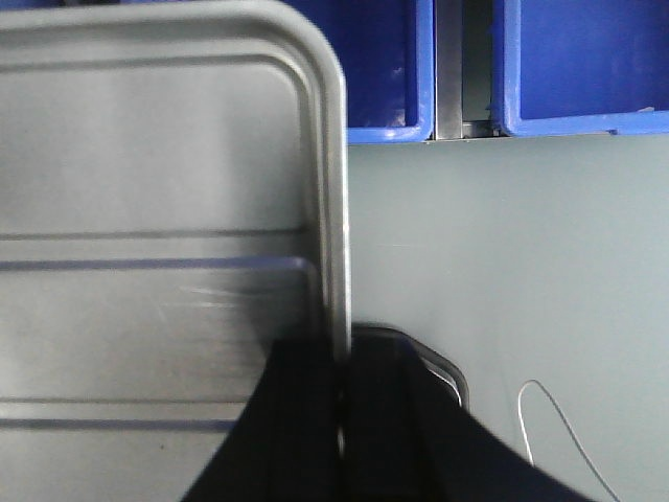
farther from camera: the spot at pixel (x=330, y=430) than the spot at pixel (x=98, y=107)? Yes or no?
no

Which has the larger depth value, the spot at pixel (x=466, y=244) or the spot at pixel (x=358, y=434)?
the spot at pixel (x=466, y=244)

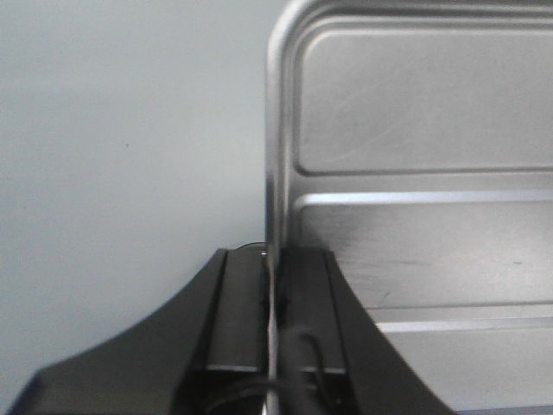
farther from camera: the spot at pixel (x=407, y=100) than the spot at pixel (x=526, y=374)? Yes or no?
no

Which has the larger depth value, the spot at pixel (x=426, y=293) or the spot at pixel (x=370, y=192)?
the spot at pixel (x=426, y=293)

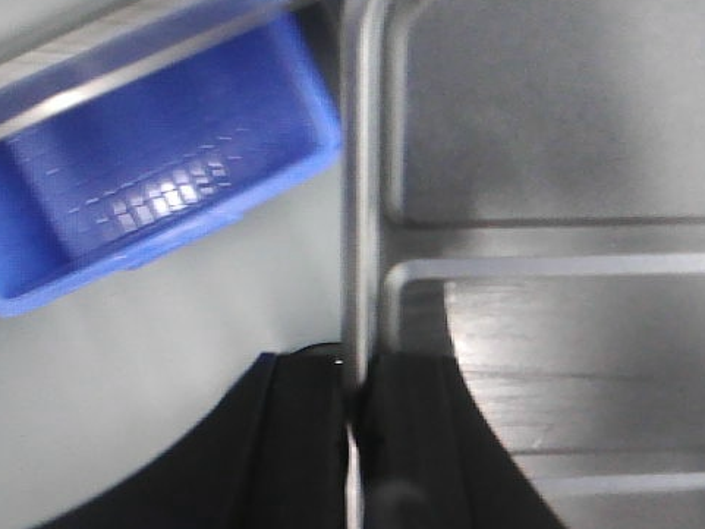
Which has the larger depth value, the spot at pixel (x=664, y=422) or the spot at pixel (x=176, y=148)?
the spot at pixel (x=176, y=148)

